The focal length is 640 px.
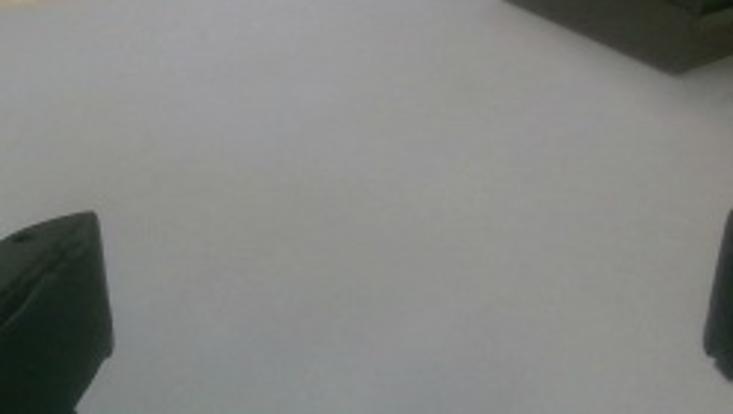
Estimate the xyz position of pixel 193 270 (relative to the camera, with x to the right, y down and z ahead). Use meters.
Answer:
(-0.055, 0.020, 0.200)

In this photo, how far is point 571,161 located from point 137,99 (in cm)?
19.1

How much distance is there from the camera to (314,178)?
0.800 feet

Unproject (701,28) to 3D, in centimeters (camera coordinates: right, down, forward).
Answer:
(17.3, -9.3, 33.5)

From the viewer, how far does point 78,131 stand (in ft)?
0.842

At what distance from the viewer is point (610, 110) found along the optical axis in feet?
1.007

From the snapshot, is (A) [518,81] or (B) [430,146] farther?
(A) [518,81]

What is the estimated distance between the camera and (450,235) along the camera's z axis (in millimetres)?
224

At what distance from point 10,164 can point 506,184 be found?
0.191 metres

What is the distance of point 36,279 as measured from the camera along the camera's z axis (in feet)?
0.226

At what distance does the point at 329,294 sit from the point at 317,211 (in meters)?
0.041

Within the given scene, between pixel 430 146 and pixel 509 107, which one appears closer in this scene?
pixel 430 146

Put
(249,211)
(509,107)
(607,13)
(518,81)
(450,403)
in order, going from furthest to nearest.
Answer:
(607,13), (518,81), (509,107), (249,211), (450,403)

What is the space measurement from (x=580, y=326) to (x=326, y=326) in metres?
0.076

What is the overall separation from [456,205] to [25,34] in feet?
0.819

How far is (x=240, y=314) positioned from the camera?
187 mm

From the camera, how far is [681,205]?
25.0 cm

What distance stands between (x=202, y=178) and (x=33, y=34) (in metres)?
0.168

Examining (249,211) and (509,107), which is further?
(509,107)

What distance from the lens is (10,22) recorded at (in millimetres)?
338

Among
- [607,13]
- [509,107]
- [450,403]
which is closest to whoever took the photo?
[450,403]

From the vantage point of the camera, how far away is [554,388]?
0.578 feet

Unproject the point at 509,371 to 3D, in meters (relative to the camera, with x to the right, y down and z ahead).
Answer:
(0.039, 0.045, 0.180)
